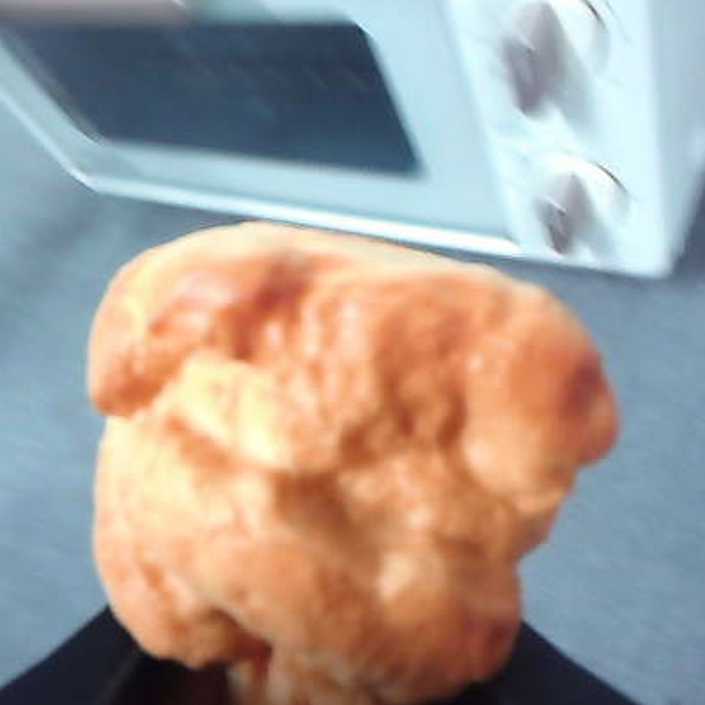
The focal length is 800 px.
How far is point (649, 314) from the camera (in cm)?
35.8
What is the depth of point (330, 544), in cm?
7.0
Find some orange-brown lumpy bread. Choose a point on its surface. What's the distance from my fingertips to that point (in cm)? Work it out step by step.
Where the fingertips would meet: at (305, 563), depth ≈ 12.3 cm
Orange-brown lumpy bread: at (339, 464), depth ≈ 7.2 cm
Forward = object depth − fingertip depth = 7.2 − 12.3 = -5.1 cm
Right of the fingertips ≈ 0.3 cm
Down from the fingertips ≈ -2.1 cm
Distance = √(forward² + right² + down²) = √((-5.1)² + 0.3² + (-2.1)²) = 5.5 cm
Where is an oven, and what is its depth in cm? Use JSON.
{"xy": [427, 89], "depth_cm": 29.7}
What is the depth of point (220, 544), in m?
0.070
